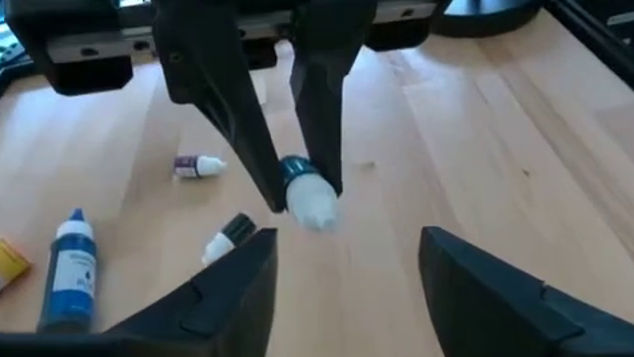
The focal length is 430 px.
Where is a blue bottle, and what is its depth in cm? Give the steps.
Position in the image: (68, 300)
Endpoints: (49, 268), (94, 276)
Size in pixels = √((94 − 49)² + (276 − 268)²) = 46 px
True size ≈ 3.2 cm
Distance = focal length × true size ÷ size in pixels = 430 × 3.2 ÷ 46 = 29.9 cm
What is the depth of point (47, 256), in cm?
38.1
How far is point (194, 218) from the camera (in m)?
0.38
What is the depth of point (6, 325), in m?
0.34
